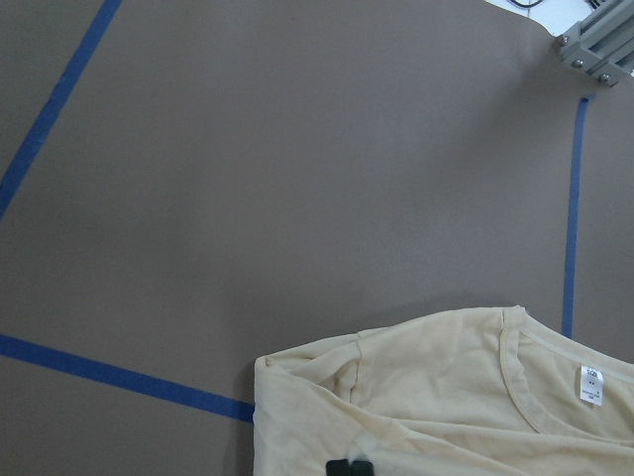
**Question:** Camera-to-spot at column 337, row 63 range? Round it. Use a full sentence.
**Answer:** The spot at column 337, row 63 appears at a camera distance of 0.36 metres.

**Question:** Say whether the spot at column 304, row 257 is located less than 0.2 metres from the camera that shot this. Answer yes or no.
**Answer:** No.

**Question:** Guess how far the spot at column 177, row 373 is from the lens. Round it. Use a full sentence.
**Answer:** The spot at column 177, row 373 is at a depth of 0.27 metres.

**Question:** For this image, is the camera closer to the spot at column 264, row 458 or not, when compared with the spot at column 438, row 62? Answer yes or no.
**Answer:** Yes.

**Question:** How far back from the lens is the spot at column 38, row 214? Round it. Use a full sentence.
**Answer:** The distance between the lens and the spot at column 38, row 214 is 0.27 metres.

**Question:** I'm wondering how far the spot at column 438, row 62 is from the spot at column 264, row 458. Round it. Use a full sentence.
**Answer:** The estimated distance from the spot at column 438, row 62 to the spot at column 264, row 458 is 0.34 metres.

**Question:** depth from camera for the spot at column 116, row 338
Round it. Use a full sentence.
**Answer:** From the lens, the spot at column 116, row 338 is about 0.26 metres away.

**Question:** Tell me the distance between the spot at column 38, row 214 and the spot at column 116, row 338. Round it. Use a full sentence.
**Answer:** Between the spot at column 38, row 214 and the spot at column 116, row 338, the distance is 0.09 metres.

